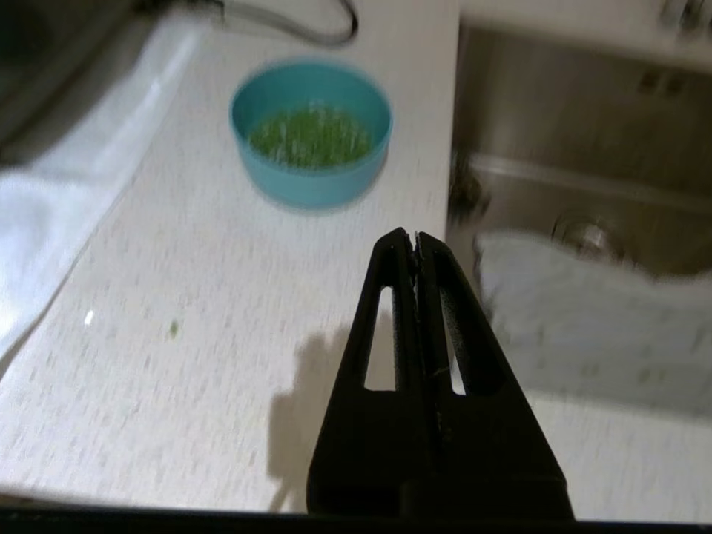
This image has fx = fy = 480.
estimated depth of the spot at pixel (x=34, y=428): 10.1 in
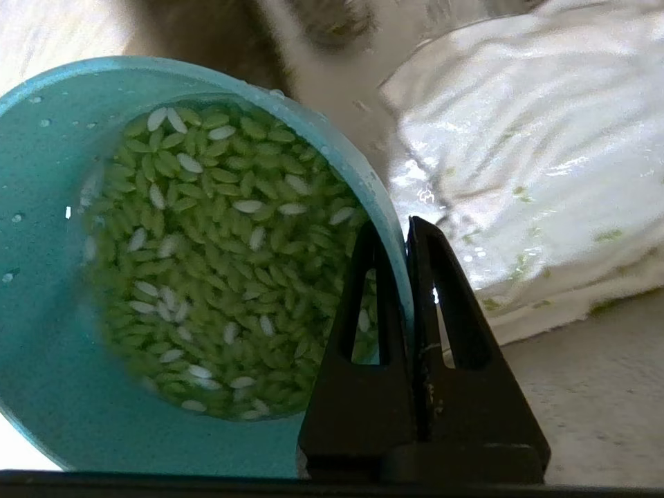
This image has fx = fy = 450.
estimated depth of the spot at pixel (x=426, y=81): 13.6 in
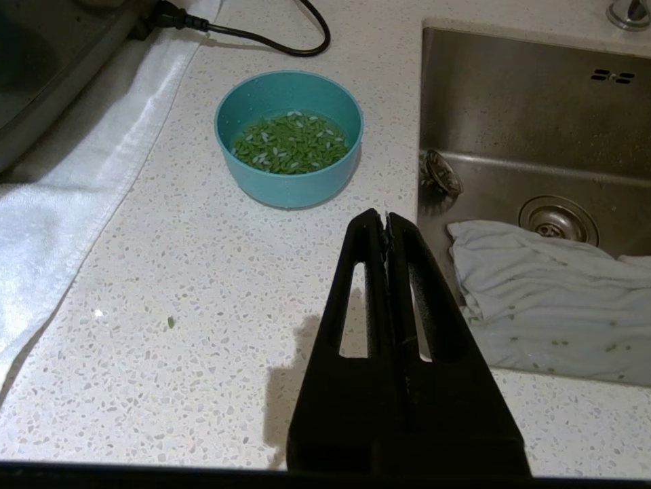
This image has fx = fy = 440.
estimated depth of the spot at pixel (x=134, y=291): 12.1 in
